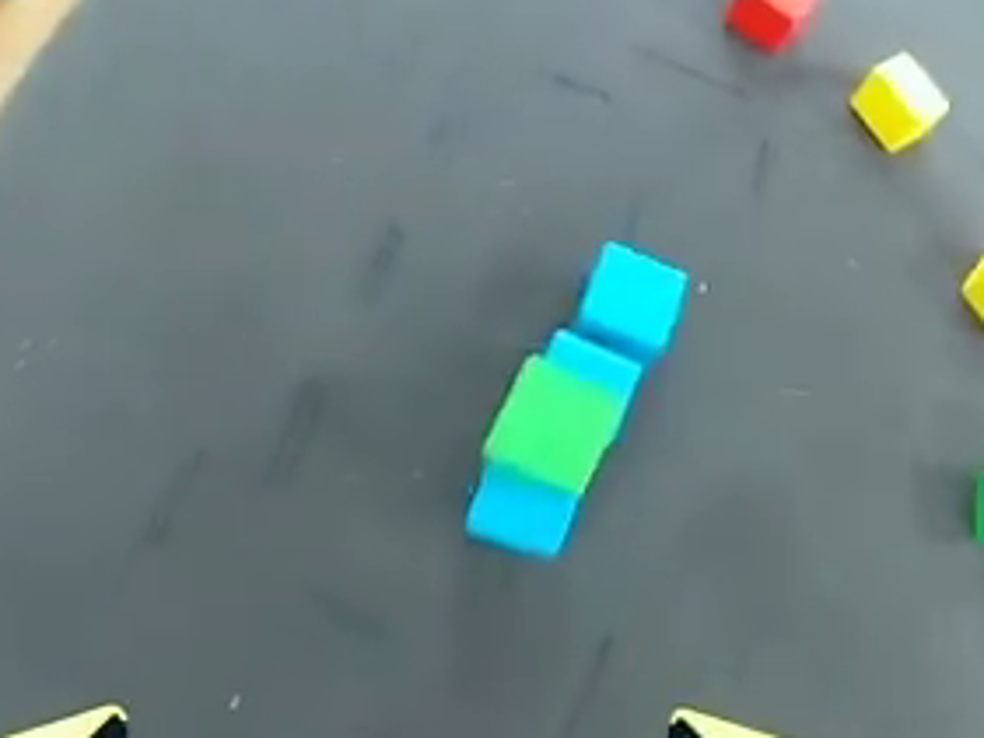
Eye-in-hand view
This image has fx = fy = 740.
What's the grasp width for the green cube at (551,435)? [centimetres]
Approximately 3.0 centimetres.

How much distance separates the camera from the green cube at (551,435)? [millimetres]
Approximately 197 millimetres.

